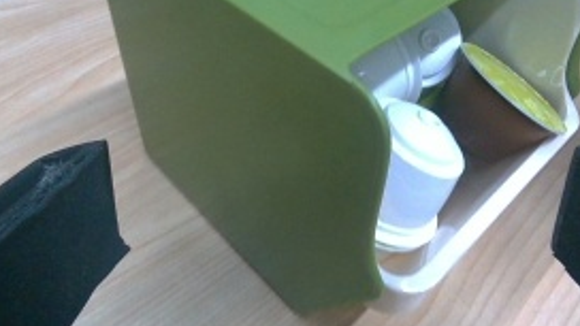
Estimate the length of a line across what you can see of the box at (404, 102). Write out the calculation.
True size ~ 19.4 cm
Endpoints: (133, 102), (572, 102)
Size in the image = 572 - 133 = 439 px
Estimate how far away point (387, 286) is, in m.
0.139
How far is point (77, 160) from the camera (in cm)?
7.9
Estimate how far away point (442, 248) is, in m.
0.150
